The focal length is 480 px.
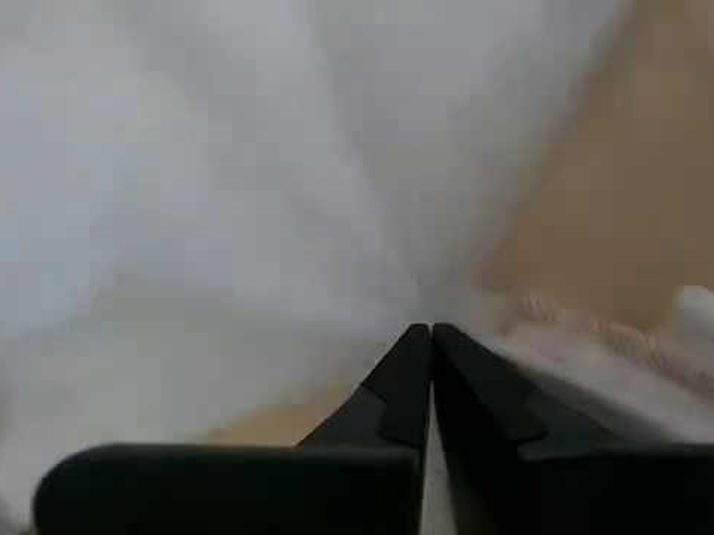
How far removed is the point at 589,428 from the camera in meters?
0.060

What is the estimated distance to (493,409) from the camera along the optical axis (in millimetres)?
66

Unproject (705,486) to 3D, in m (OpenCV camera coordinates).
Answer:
(0.025, 0.016, 0.033)

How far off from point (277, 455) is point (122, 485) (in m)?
0.011

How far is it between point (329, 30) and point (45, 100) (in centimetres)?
10.0

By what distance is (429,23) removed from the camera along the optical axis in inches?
4.25

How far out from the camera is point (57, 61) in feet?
0.517

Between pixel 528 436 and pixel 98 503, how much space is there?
4.6 cm

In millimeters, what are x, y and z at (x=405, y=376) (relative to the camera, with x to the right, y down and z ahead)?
(8, 18, 78)

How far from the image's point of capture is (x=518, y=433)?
0.060 m

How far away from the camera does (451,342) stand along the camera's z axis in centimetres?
9.2

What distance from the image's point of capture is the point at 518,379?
75 mm

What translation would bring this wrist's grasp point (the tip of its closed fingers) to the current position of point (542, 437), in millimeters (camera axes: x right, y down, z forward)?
(3, 2, -50)

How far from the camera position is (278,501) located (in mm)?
35

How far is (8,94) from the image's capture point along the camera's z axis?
163 millimetres

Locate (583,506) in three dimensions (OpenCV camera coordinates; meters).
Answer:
(0.020, 0.021, 0.040)

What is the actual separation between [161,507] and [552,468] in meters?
0.035
